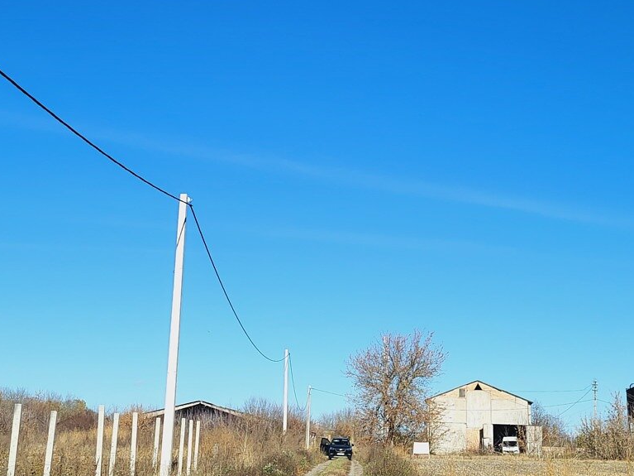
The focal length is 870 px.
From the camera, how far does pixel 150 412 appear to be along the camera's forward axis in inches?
2230

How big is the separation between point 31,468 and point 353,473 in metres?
30.1

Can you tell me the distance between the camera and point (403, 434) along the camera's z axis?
79.8 metres

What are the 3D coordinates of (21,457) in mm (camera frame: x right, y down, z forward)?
(-6035, 4478, 18526)

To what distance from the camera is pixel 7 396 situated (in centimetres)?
5347

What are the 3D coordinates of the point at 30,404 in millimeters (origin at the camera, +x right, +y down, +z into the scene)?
(-17868, 10365, 56367)

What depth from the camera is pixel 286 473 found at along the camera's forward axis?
122ft

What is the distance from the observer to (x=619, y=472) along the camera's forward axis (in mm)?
14821

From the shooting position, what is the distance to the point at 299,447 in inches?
2269

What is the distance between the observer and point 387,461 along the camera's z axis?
37.4 meters

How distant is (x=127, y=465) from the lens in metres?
21.9

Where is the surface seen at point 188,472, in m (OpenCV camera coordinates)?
(-3.52, 6.47, 24.86)

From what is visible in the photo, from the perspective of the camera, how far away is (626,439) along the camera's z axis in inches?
675
